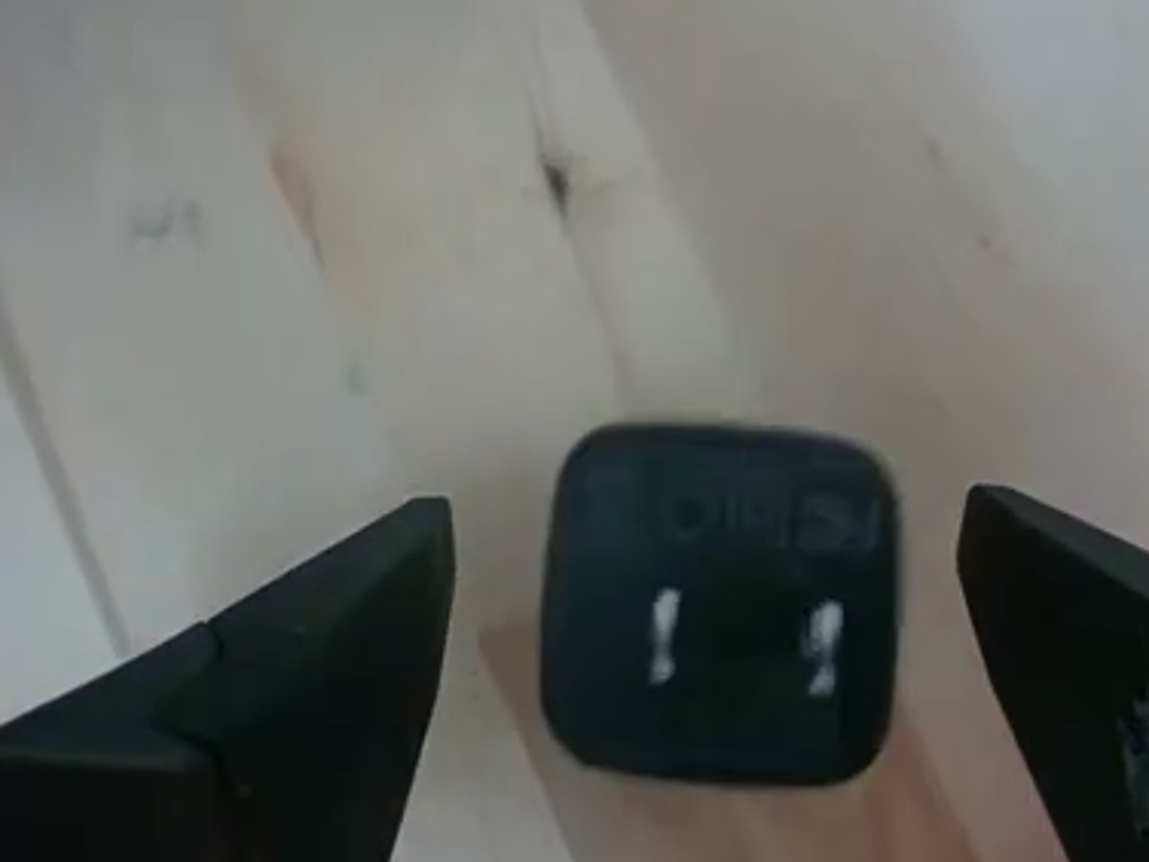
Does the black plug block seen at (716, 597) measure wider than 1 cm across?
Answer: yes
